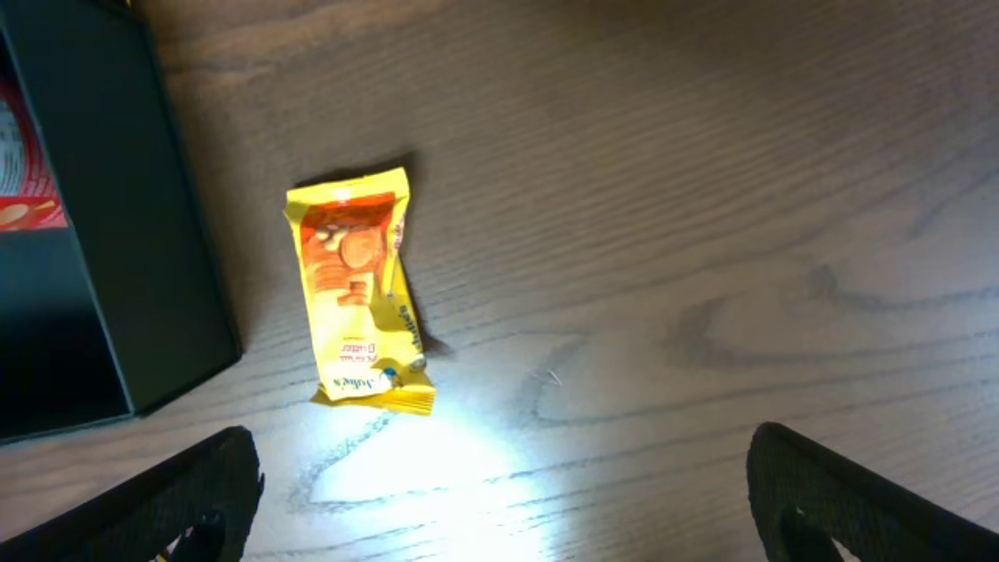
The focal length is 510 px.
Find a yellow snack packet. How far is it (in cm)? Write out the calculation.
Position in the image: (345, 216)
Endpoints: (344, 182), (373, 405)
Size in pixels = sqrt((373 - 344)^2 + (405 - 182)^2) = 225 px
True size: about 11.1 cm
Depth = focal length * true size / size in pixels = 510 * 11.1 / 225 = 25.2 cm
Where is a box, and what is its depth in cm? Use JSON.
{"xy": [116, 322], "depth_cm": 19.5}
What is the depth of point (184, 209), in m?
0.253
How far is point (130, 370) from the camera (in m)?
0.197
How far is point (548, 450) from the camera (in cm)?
28.2
